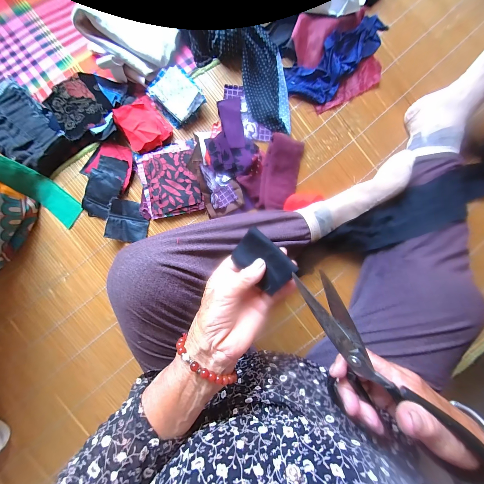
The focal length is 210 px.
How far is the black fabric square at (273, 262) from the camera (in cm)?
22.8
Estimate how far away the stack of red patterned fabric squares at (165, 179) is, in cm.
39.1
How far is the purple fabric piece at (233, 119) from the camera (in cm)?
40.6
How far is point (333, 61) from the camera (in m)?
0.405
